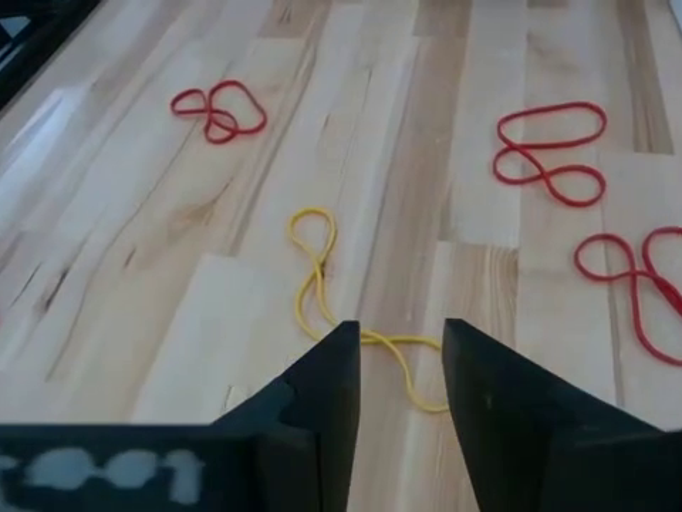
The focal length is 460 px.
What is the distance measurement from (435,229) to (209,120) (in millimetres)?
189

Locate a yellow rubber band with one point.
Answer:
(318, 270)

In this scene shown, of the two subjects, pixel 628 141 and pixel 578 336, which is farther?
pixel 628 141

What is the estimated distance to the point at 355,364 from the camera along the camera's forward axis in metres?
0.087

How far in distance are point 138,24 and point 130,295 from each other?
0.296 meters

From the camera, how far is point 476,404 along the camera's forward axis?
82 mm

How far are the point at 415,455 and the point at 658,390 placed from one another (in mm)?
111

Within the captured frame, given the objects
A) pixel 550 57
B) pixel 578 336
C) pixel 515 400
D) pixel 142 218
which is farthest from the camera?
pixel 550 57

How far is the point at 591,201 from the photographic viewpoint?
25.2 centimetres

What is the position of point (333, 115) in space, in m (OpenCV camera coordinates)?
(-0.005, -0.098, 0.324)

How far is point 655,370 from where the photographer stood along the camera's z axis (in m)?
0.198

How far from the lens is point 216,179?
30.5 cm

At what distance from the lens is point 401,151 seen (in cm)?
29.5

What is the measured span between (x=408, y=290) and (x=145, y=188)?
0.621ft

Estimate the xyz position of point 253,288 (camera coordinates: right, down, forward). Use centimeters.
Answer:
(-4.7, 1.7, 25.5)

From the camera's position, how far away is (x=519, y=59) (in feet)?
1.085

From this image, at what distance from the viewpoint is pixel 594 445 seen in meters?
0.049

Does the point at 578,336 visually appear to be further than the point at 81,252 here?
No
